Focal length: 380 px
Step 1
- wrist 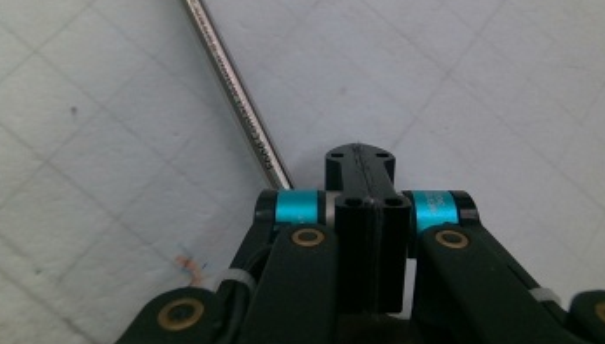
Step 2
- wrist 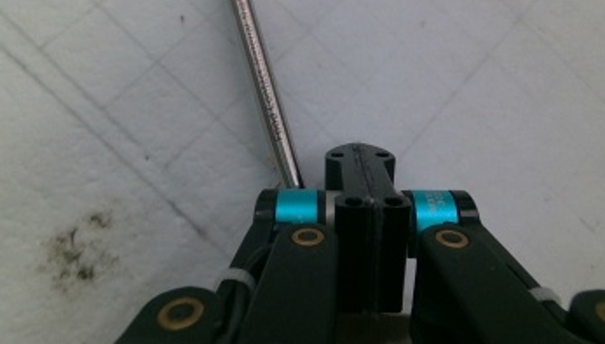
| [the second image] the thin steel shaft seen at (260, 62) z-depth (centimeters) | 11.1 |
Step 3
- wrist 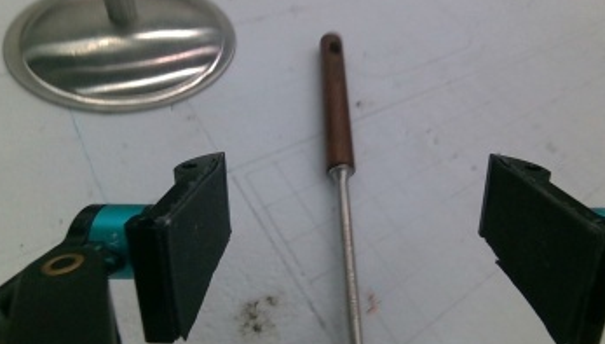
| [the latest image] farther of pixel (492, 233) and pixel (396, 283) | pixel (396, 283) |
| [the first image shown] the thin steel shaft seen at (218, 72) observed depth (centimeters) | 11.2 |
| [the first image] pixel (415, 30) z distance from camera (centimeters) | 12.5 |
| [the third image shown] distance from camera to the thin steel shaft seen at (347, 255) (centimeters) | 20.1 |
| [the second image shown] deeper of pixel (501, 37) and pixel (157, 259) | pixel (501, 37) |
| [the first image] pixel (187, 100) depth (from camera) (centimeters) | 11.2 |
